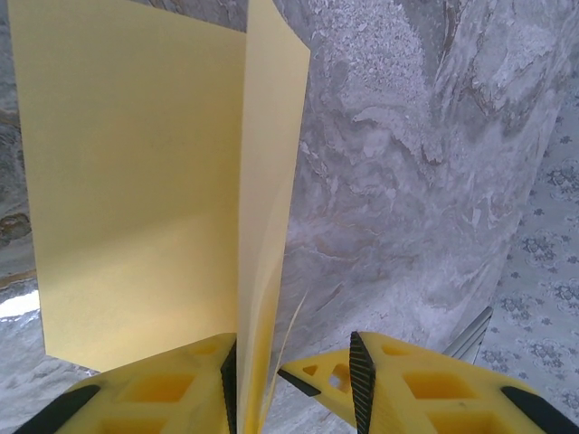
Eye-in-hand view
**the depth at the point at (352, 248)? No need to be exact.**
Roughly 21 cm.

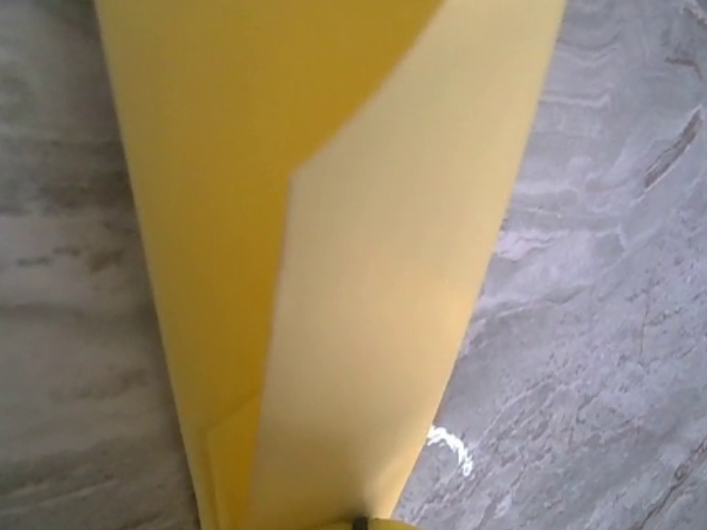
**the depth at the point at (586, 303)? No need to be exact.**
Roughly 12 cm.

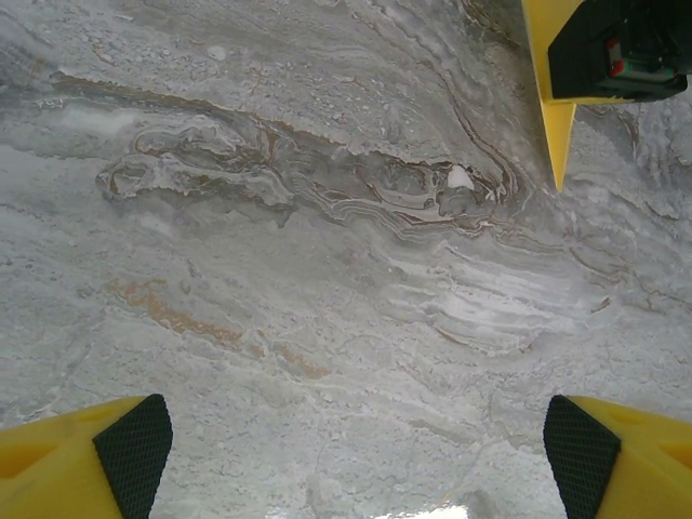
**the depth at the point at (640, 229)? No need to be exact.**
Roughly 36 cm.

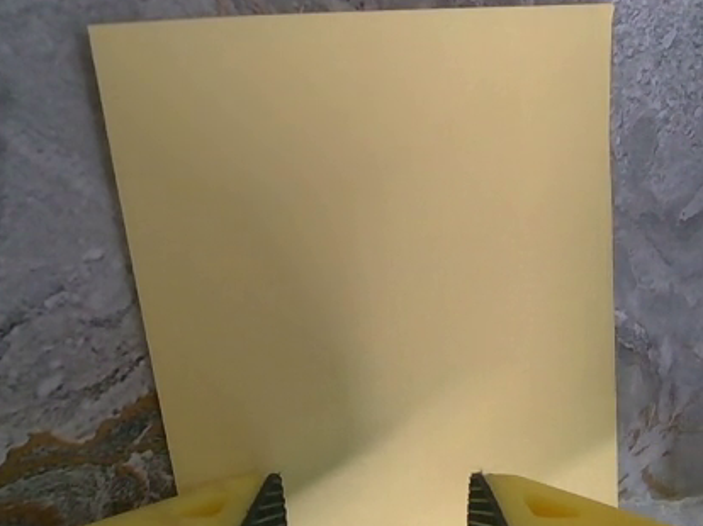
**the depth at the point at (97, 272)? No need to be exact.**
Roughly 8 cm.

